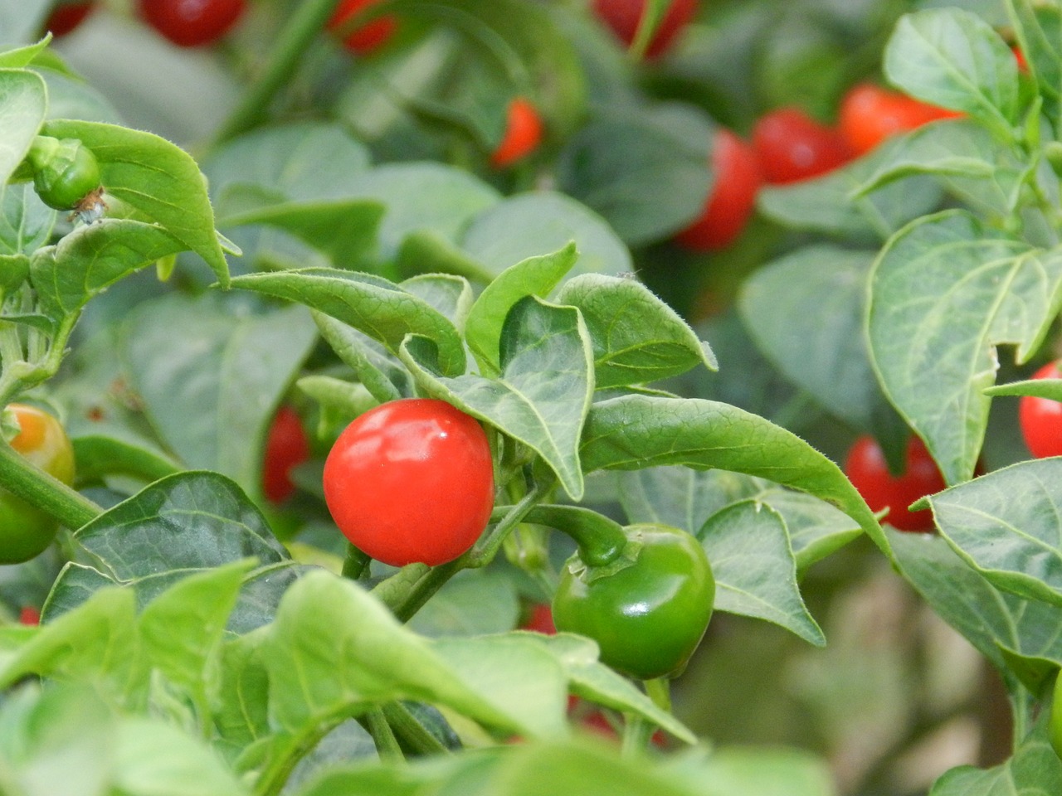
how far is it the plant stem at pixel x=447, y=571 to the pepper stem at pixel x=582, y=531
In cm, please. Number only.
2
Work out how far the plant stem at pixel x=447, y=571 is from the camera's viewpoint. In cm, please. Number only.
26
What is the true 3D distance from the green pepper at pixel x=636, y=598 to the green leaf at pixel x=713, y=448? In cm, please. Number only.
3
